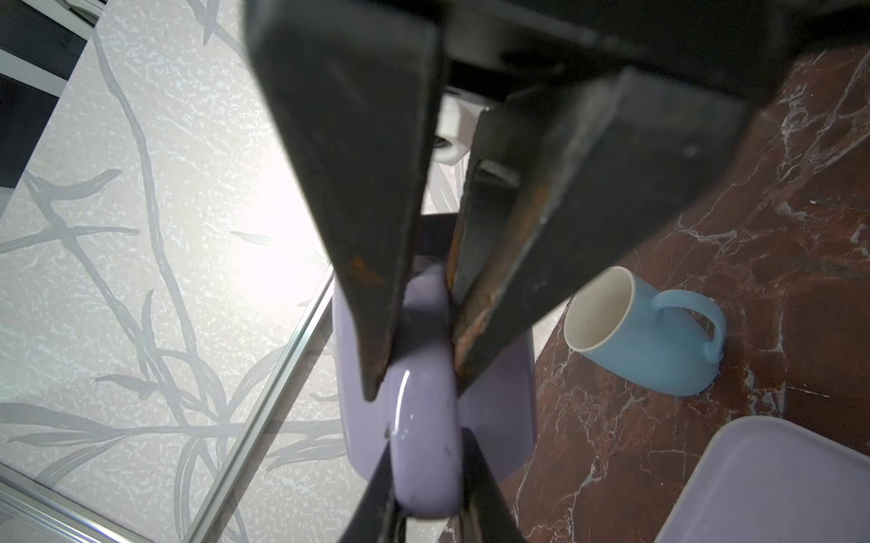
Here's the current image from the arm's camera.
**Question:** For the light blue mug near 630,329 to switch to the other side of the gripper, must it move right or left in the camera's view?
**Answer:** left

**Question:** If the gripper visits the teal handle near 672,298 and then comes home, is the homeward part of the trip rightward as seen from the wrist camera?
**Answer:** no

